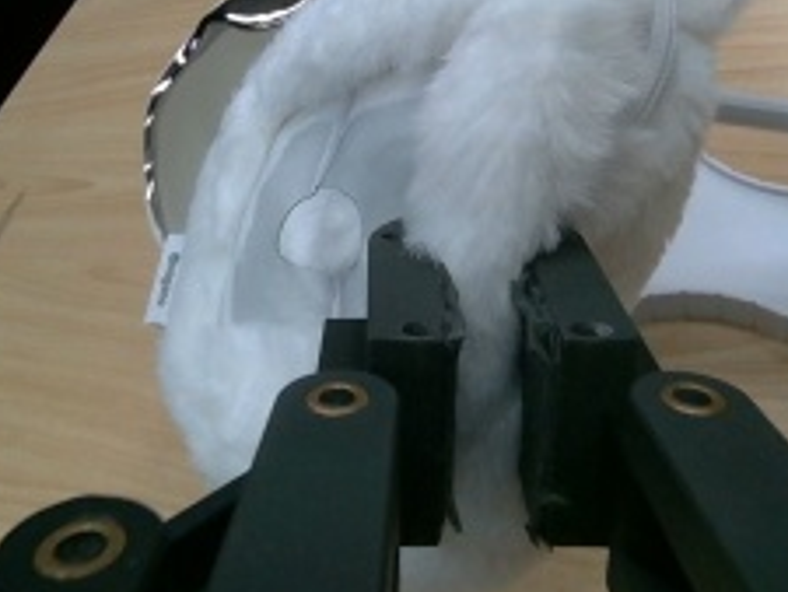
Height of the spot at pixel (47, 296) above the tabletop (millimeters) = 0
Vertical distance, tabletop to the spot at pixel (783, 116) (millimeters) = 94
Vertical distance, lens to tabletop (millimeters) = 237
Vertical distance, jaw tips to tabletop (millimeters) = 146
